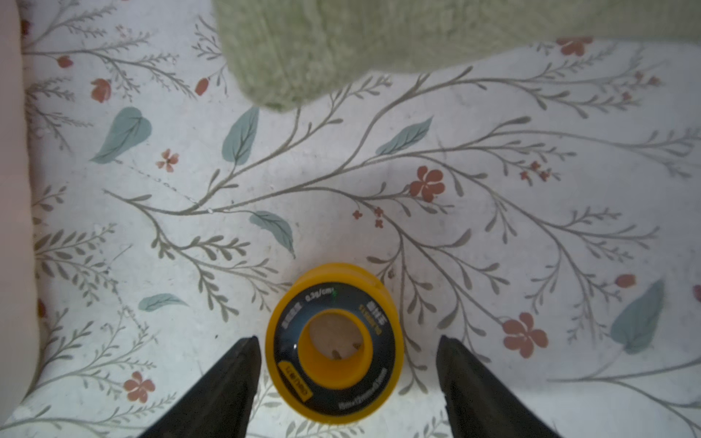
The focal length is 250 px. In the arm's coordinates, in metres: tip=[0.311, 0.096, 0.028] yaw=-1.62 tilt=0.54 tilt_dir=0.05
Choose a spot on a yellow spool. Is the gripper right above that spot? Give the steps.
Yellow spool: pixel (334, 391)
Where the gripper would land: (351, 336)
Gap right in the picture ≈ -0.006 m
Gap up in the picture ≈ -0.013 m
Picture right, in the arm's axes = (cos(yaw), sin(yaw)) = (cos(-1.62), sin(-1.62)) = (-0.049, -0.999)
Picture up, in the arm's axes = (-sin(yaw), cos(yaw)) = (0.999, -0.049)
Move = gap right · picture right + gap up · picture up = -0.006 · (-0.049, -0.999) + (-0.013) · (0.999, -0.049) = (-0.013, 0.007) m
Goal = tip + move = (0.311, 0.096) + (-0.013, 0.007) = (0.298, 0.103) m
Distance to move = √((-0.013)² + 0.007²) = 0.015 m
Lined up (within 0.02 m)? 0.015 < 0.02, so yes
